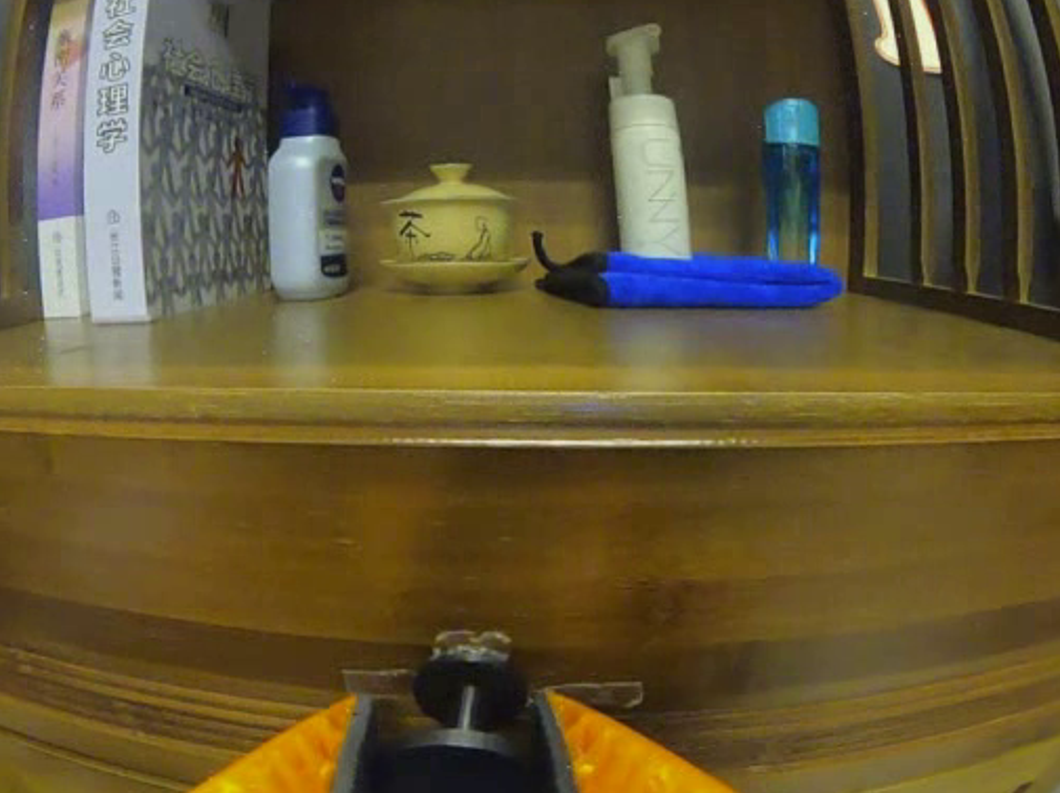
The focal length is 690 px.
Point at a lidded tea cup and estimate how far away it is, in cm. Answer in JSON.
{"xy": [452, 229], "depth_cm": 35.1}
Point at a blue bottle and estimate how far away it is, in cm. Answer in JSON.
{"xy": [792, 181], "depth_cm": 35.1}
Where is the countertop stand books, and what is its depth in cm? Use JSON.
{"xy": [158, 131], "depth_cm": 28.1}
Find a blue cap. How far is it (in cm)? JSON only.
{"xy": [305, 112], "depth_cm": 33.3}
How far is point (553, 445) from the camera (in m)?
0.150
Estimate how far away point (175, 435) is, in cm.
16.0
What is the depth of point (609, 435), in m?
0.152
